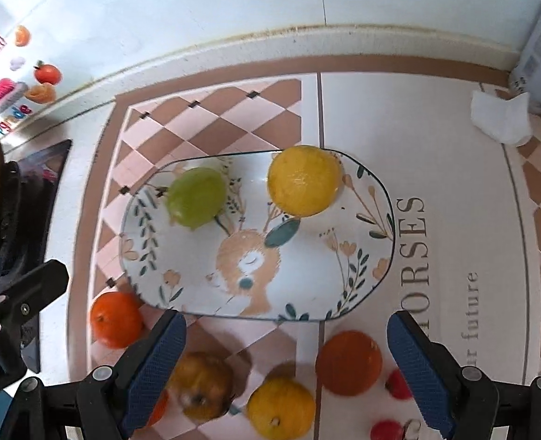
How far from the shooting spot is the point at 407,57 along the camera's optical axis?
1.032 feet

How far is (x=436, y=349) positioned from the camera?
76mm

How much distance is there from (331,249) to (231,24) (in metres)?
0.30

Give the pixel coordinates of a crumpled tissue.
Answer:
(500,117)

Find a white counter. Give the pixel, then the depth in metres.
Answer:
(204, 68), 0.370 metres

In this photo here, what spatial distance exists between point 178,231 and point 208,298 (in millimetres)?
82

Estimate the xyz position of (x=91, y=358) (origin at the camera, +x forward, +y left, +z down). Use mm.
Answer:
(289, 234, 173)

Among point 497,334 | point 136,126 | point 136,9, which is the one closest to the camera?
point 497,334

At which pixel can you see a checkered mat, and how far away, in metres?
(213, 115), 0.347 metres

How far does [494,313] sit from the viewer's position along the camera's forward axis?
21.0 centimetres

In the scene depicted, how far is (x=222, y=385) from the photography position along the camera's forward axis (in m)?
0.21

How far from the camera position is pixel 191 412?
0.19 meters

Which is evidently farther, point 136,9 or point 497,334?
point 136,9

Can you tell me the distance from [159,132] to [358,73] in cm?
27.1

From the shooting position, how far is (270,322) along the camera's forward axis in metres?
0.26

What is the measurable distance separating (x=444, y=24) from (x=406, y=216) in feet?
0.87

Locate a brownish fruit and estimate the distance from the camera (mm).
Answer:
(204,386), 199 mm

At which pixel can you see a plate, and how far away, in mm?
(311, 264), 258 mm

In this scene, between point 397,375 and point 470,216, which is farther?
point 470,216

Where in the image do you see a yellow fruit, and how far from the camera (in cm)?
(281,408), 18.6 cm

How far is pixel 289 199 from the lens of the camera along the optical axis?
0.23m

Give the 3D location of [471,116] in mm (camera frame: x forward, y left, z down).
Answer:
(273, -242, -131)

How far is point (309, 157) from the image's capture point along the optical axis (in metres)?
0.23
